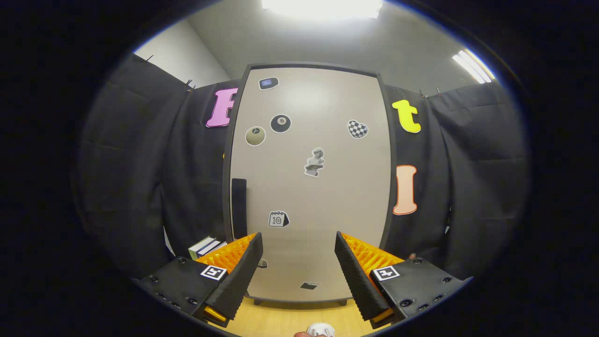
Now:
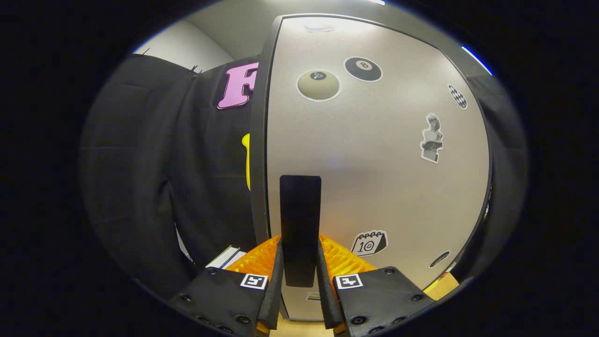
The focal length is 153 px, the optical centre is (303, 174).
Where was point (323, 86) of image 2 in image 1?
[257, 137]
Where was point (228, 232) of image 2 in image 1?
[205, 228]
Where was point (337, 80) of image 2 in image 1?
[264, 133]
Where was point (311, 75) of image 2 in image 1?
[253, 130]
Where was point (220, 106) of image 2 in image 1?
[208, 124]
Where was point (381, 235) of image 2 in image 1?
[282, 213]
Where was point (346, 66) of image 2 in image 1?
[271, 123]
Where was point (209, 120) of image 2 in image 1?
[198, 136]
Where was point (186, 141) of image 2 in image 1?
[178, 150]
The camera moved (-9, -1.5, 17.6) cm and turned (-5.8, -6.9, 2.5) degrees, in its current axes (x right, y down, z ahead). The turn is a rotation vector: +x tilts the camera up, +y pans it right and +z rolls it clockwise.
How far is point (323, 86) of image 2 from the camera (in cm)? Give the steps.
In image 1: (257, 137)
Lens distortion: too large to triangulate
Depth: about 13.4 cm
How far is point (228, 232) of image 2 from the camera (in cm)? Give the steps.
In image 1: (205, 228)
Lens distortion: too large to triangulate
Depth: about 69.1 cm
